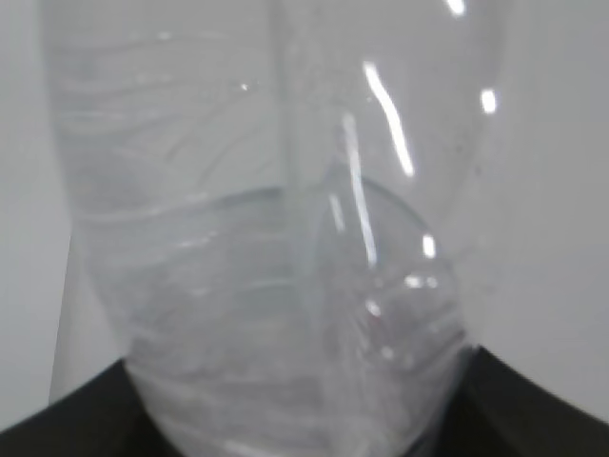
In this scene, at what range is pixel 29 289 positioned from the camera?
0.393 meters

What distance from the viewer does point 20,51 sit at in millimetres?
400

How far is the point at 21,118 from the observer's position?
0.397 m

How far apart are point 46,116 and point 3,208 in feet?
0.320

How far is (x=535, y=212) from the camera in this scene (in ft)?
1.024

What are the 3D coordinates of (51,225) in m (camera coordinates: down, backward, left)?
(0.013, -0.426, 0.230)

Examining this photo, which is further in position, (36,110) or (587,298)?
(36,110)

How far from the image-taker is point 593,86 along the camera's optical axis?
0.305m

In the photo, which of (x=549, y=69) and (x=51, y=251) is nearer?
(x=549, y=69)

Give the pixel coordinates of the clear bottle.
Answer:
(276,247)

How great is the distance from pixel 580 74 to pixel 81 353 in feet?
1.449

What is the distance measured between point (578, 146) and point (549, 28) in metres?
0.083

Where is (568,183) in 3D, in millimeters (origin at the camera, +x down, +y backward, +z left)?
(-18, -305, -170)

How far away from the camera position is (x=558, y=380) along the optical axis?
0.299 metres

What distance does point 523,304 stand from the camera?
0.310m

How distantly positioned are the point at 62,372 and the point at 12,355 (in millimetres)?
49

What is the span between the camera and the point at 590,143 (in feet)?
0.992
